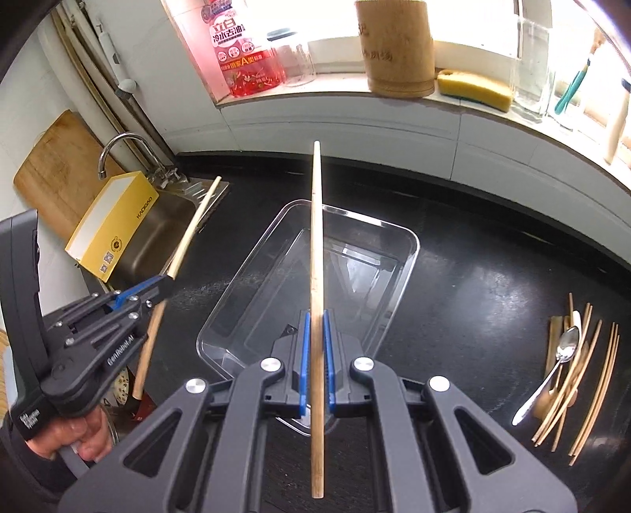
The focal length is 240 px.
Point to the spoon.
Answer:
(567, 343)

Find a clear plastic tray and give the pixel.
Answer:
(379, 253)

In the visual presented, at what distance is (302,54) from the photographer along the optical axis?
28.8cm

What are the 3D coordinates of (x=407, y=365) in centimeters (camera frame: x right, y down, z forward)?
(10.7, 12.6, 25.4)

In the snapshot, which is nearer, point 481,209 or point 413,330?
point 413,330

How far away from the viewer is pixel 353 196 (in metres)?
0.405

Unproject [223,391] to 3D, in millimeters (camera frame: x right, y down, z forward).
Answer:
(-31, 44, 68)

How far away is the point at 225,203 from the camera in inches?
18.91

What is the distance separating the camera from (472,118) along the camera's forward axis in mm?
221

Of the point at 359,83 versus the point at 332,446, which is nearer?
the point at 332,446

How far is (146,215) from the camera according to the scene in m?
0.556

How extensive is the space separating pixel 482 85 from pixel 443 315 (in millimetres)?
303

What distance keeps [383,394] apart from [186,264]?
450 millimetres

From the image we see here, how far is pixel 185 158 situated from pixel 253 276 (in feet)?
1.734

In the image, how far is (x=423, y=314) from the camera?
11.01 inches

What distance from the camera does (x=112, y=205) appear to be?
0.450 metres

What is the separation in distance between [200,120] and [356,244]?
1.534 ft

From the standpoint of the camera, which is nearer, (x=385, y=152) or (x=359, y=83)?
(x=359, y=83)

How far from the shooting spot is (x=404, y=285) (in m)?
0.260
